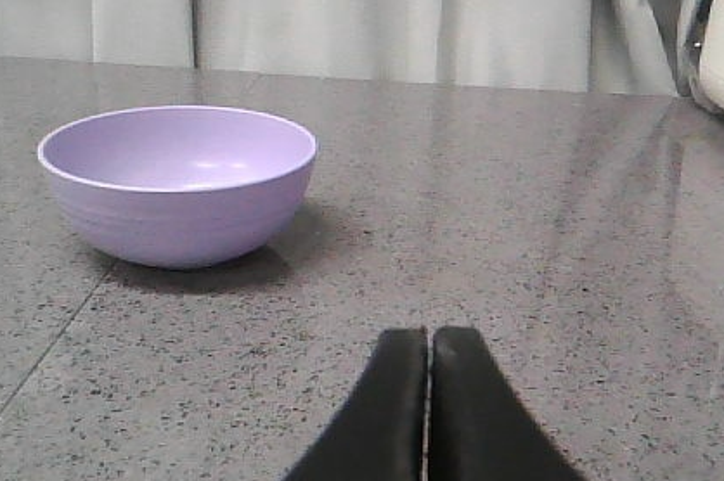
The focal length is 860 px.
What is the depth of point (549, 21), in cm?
81.6
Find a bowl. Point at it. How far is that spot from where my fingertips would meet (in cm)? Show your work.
Where the fingertips would meet: at (433, 390), depth ≈ 12.0 cm
Bowl: at (149, 208), depth ≈ 37.7 cm
Ahead = object depth - fingertip depth = 37.7 - 12.0 = 25.7 cm
Right of the fingertips ≈ -12.4 cm
Down from the fingertips ≈ -1.6 cm
Total distance = sqrt(ahead^2 + right^2 + down^2) = sqrt(25.7^2 + (-12.4)^2 + (-1.6)^2) = 28.6 cm
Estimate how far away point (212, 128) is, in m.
0.493
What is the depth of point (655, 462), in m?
0.314
